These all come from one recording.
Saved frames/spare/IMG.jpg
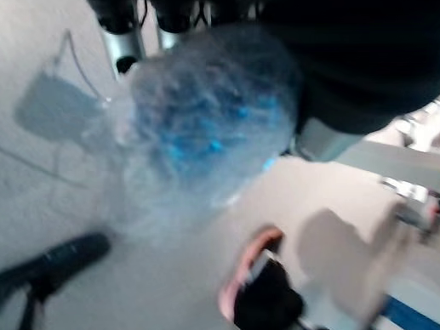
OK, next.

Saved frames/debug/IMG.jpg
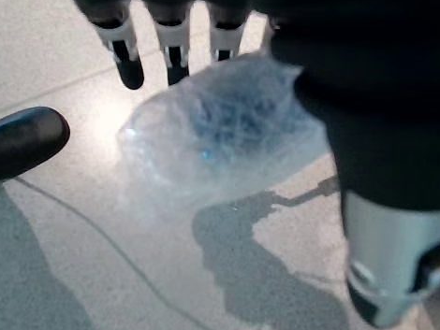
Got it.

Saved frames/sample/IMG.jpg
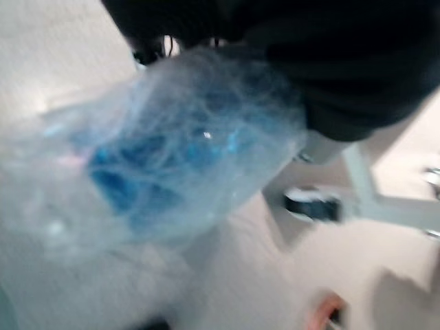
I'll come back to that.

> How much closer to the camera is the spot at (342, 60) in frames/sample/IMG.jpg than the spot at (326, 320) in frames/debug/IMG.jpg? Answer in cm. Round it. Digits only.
37
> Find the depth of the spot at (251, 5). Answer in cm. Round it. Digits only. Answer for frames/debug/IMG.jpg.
7
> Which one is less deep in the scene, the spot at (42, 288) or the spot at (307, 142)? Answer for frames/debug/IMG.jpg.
spot at (307, 142)
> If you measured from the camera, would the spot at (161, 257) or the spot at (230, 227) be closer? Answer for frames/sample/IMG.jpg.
spot at (161, 257)
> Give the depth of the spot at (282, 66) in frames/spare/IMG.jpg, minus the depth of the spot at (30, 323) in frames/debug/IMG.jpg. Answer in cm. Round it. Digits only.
-28
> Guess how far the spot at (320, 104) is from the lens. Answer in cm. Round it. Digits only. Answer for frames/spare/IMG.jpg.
8
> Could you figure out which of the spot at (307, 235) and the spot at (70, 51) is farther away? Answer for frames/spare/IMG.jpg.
spot at (307, 235)
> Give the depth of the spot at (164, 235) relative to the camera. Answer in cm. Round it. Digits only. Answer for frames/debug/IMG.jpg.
41
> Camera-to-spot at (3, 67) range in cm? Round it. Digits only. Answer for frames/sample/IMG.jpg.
32
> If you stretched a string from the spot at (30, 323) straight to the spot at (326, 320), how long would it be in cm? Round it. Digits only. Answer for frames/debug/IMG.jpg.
42
